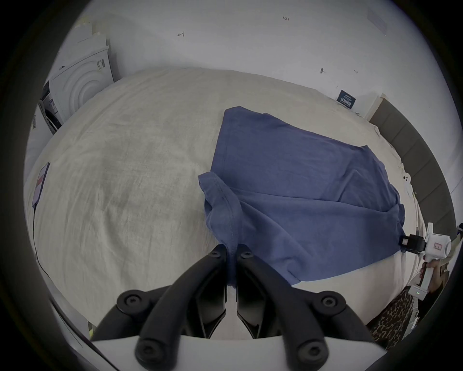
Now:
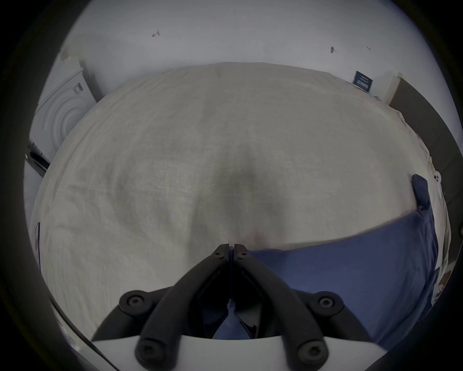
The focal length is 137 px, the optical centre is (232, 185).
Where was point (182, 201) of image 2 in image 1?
[210, 131]
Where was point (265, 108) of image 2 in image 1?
[257, 104]
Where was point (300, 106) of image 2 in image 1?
[279, 106]
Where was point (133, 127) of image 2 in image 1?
[172, 99]
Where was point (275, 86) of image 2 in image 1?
[266, 93]
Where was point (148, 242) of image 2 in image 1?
[189, 145]
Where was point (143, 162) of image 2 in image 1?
[185, 115]
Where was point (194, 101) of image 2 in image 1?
[214, 93]
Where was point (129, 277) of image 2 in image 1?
[169, 162]
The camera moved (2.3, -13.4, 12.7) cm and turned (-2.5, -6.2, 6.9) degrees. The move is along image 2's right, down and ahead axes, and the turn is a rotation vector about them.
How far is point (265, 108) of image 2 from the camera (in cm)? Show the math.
Match in image 1: (257, 104)
Lens distortion: too large to triangulate
Depth ≈ 21.2 cm
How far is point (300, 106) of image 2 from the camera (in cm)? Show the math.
Match in image 1: (279, 106)
Lens distortion: too large to triangulate
Depth ≈ 22.3 cm
